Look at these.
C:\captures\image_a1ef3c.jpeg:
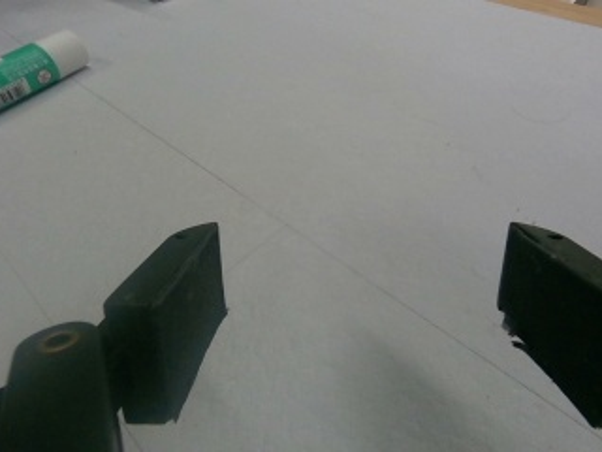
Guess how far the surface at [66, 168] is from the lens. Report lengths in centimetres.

22.0 centimetres

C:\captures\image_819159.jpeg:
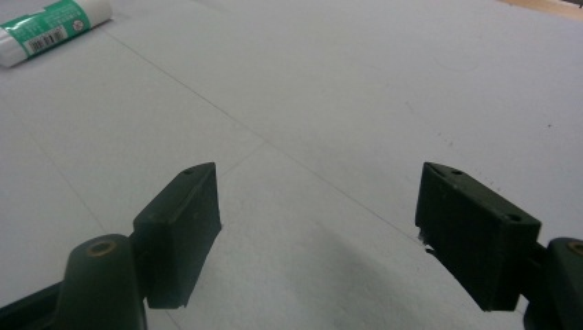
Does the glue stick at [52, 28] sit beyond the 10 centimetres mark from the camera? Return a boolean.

true

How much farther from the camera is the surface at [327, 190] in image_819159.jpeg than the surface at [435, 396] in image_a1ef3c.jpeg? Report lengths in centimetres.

2.7 centimetres

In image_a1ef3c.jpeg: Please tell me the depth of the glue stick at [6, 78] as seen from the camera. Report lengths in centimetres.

25.4 centimetres

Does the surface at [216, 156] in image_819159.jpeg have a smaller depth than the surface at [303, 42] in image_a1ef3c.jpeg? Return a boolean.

true

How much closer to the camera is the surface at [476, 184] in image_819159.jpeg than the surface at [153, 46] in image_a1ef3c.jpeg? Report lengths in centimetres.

23.7 centimetres

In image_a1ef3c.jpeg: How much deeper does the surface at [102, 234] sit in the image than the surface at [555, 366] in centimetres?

10.8 centimetres

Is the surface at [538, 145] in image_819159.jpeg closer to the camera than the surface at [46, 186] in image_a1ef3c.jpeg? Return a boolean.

true

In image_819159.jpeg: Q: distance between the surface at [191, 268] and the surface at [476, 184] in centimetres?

8.0 centimetres

